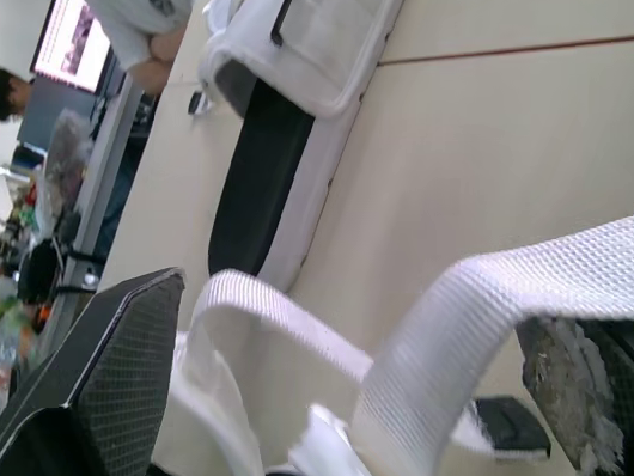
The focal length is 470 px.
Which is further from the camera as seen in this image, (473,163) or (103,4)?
(103,4)

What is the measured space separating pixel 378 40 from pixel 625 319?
21.8cm

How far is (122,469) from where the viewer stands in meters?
0.07

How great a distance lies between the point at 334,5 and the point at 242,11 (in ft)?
0.19

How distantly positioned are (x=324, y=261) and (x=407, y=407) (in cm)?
17.3

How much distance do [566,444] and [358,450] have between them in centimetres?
3.8

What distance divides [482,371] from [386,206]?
6.16 inches

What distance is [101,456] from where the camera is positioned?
0.203 feet

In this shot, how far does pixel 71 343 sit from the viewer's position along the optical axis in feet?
0.22

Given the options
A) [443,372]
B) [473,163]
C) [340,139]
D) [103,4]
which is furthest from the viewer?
[103,4]

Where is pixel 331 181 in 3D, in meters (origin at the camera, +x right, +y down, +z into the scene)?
(0.008, -0.032, 0.268)

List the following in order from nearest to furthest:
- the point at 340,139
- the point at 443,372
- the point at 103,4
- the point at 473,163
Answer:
1. the point at 443,372
2. the point at 473,163
3. the point at 340,139
4. the point at 103,4

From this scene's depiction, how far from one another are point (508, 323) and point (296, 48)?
205 millimetres

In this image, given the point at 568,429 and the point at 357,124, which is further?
the point at 357,124

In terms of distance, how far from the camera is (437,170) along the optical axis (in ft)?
0.67

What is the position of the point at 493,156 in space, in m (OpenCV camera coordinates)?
(0.069, -0.032, 0.182)

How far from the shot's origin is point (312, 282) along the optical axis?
0.26m

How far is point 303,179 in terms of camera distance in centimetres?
26.2

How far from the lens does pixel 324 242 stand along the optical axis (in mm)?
258

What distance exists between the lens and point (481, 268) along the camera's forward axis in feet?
0.26

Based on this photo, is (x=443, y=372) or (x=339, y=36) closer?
(x=443, y=372)

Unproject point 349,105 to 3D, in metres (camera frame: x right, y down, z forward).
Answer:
(0.018, -0.074, 0.261)

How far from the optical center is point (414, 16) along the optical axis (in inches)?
9.74
